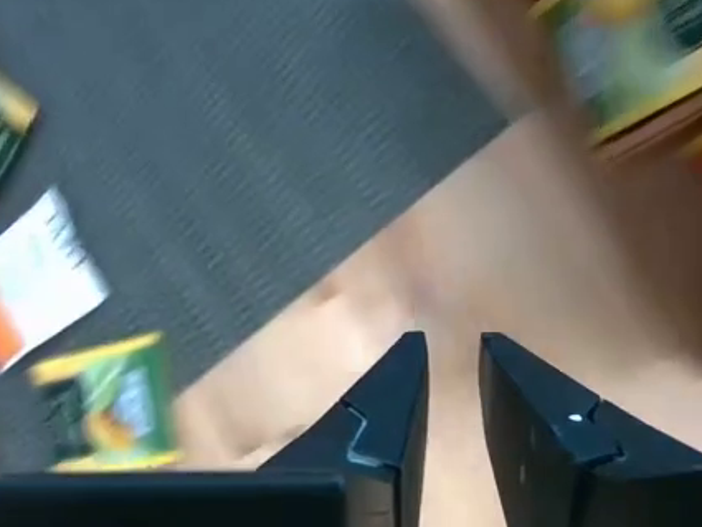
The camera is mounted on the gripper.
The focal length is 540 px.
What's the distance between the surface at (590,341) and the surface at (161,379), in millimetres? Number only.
209
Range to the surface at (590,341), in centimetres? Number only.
21.9
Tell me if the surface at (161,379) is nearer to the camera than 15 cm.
no
